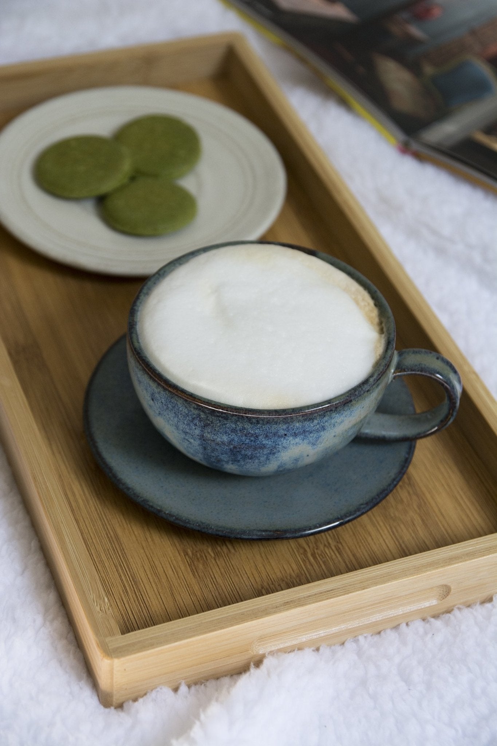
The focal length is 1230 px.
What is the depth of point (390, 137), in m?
0.817
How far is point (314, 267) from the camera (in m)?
0.528
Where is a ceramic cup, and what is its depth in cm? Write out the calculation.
Location: (293, 424)
Endpoints: (141, 402), (458, 400)
Span in the image = √((458 − 141)² + (402 − 400)²) = 317 px
Real span ≈ 12.7 cm
Distance = focal length × real span / span in the image = 1230 × 12.7 / 317 = 49.3 cm
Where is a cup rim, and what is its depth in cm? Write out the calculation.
Location: (249, 410)
Endpoints: (129, 328), (393, 345)
Span in the image = √((393 − 129)² + (345 − 328)²) = 265 px
Real span ≈ 10.6 cm
Distance = focal length × real span / span in the image = 1230 × 10.6 / 265 = 49.2 cm
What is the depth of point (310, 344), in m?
0.490
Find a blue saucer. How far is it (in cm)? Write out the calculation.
Location: (227, 491)
Endpoints: (89, 442), (386, 495)
Span in the image = √((386 − 89)² + (495 − 442)²) = 302 px
Real span ≈ 12.9 cm
Distance = focal length × real span / span in the image = 1230 × 12.9 / 302 = 52.5 cm
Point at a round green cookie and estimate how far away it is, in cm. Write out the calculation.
Location: (83, 166)
Endpoints: (34, 172), (131, 161)
Span in the image = √((131 − 34)² + (172 − 161)²) = 98 px
Real span ≈ 5.4 cm
Distance = focal length × real span / span in the image = 1230 × 5.4 / 98 = 67.8 cm
